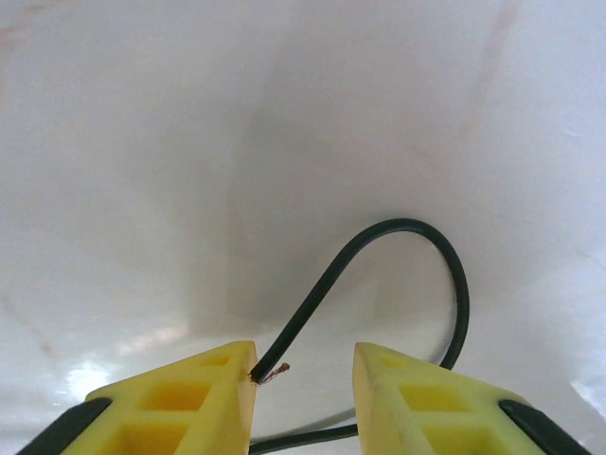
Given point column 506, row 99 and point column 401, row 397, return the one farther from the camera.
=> point column 506, row 99
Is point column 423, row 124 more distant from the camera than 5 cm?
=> yes
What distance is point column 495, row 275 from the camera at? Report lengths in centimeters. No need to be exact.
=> 10
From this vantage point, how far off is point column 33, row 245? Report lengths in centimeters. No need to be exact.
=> 9
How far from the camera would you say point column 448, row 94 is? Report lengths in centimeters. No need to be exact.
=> 9
